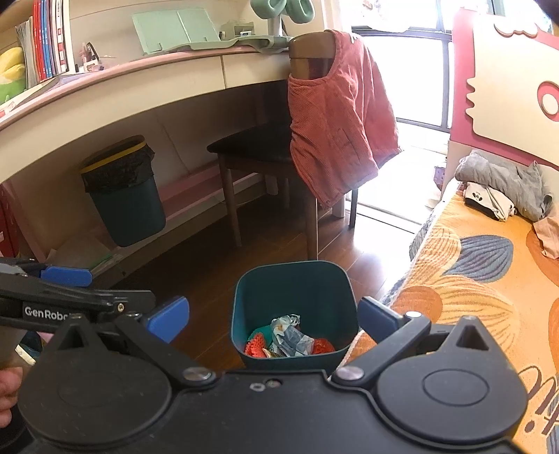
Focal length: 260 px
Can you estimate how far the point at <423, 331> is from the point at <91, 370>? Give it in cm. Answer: 10.5 cm
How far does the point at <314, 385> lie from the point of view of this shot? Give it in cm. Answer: 5.3 cm
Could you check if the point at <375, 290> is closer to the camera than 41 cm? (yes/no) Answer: no
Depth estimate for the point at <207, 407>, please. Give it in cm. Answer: 4.5 cm
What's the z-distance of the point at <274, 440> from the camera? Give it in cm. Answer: 3.7 cm
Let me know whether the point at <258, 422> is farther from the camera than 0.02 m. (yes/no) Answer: yes
